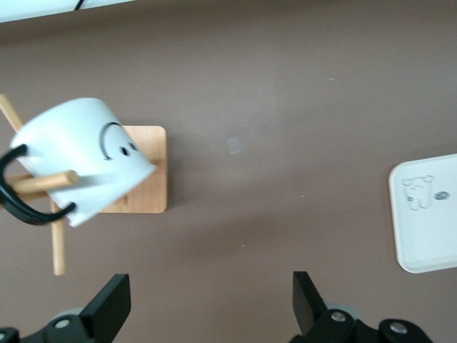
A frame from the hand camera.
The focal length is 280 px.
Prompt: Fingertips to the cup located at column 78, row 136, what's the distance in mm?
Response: About 165 millimeters

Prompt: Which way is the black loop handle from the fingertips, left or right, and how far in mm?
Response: Left: 145 millimeters

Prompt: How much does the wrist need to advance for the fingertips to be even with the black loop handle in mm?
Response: About 32 millimeters

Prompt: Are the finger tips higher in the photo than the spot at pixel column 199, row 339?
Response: Yes

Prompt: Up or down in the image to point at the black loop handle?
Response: Up

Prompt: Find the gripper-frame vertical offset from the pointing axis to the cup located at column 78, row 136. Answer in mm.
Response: Up: 88 millimeters

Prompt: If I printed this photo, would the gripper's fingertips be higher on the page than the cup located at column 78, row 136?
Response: No

